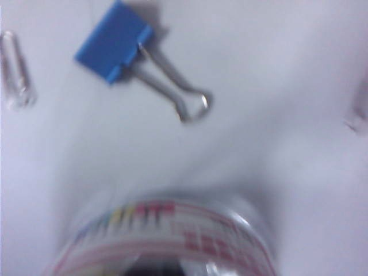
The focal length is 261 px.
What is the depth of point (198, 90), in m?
0.10
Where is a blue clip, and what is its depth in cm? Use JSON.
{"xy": [115, 41], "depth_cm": 9.0}
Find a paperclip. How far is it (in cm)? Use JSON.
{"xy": [16, 72], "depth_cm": 9.9}
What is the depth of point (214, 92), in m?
0.10
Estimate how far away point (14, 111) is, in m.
0.10
